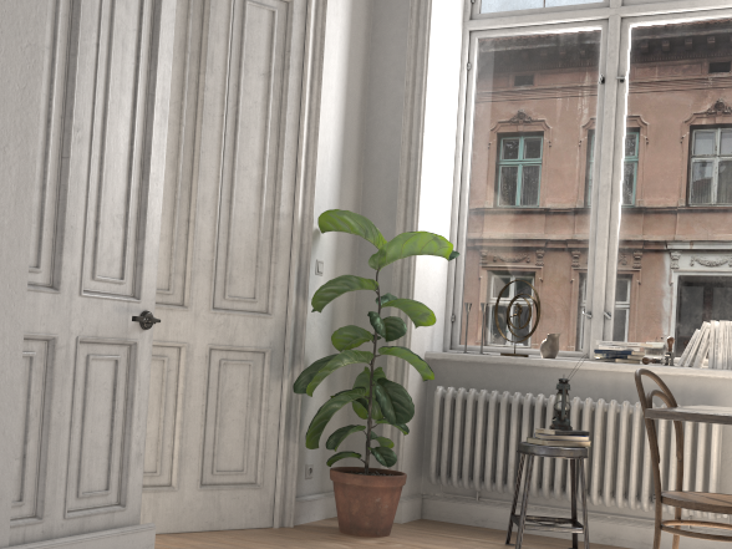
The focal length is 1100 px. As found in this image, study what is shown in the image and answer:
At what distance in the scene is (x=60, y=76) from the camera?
410 centimetres

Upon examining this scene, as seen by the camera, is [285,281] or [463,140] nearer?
[285,281]

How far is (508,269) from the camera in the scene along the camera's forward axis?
20.9ft

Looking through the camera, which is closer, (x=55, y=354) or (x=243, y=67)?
(x=55, y=354)

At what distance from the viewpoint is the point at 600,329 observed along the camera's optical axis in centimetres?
607

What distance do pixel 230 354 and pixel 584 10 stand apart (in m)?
2.79

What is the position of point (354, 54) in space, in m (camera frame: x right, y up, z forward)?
(-0.07, 1.22, 6.15)

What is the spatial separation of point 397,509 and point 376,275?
4.32 feet

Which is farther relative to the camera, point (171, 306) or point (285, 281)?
point (285, 281)

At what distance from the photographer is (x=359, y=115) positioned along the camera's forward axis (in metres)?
6.23

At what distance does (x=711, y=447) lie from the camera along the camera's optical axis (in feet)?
17.7

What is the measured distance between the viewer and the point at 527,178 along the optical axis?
20.9ft

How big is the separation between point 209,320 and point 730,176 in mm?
2818

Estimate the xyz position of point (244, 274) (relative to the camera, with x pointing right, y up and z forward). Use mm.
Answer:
(-601, 0, 5444)

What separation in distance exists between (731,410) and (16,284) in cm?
274

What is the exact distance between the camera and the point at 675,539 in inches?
171

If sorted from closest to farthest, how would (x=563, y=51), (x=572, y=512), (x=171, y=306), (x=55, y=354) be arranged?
(x=55, y=354) < (x=171, y=306) < (x=572, y=512) < (x=563, y=51)

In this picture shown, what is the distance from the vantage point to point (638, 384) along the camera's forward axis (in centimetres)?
421

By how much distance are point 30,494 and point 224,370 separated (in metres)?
1.51

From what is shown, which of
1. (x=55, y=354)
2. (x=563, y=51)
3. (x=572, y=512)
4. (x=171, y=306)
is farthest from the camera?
(x=563, y=51)

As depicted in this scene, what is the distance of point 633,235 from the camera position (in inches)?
240

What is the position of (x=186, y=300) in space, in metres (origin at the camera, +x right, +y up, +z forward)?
(-0.85, -0.12, 5.21)

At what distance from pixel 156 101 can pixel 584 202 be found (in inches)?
105
